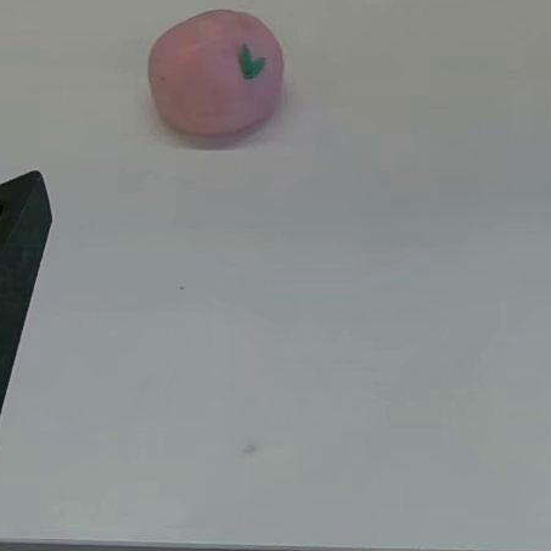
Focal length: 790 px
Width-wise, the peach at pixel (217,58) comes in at 6.1 cm.
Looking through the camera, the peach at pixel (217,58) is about 33.8 cm away.
